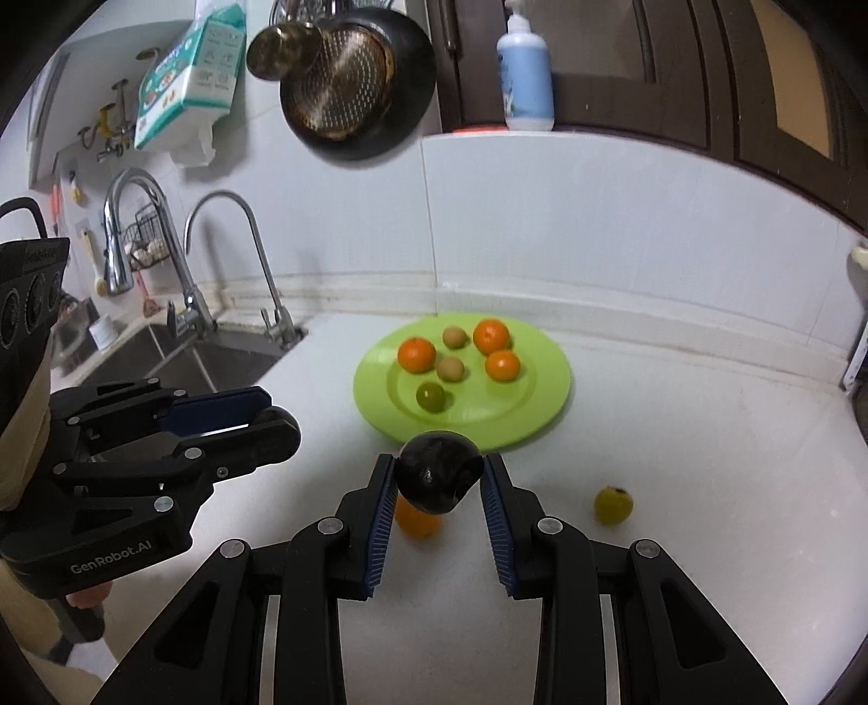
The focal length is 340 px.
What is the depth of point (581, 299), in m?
0.384
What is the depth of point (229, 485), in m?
0.265
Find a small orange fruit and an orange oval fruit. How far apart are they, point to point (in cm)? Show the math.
Small orange fruit: at (417, 356), depth ≈ 34.8 cm
Orange oval fruit: at (489, 336), depth ≈ 35.7 cm
Gap in the image plane ≈ 8.0 cm
Depth gap = 35.7 - 34.8 = 0.9 cm
Distance = √(gap in the image plane² + depth gap²) = √(8.0² + 0.9²) = 8.1 cm
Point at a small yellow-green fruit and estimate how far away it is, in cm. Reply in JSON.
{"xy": [613, 502], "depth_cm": 19.7}
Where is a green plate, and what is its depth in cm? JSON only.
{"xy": [495, 415], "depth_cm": 29.9}
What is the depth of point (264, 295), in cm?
57.1
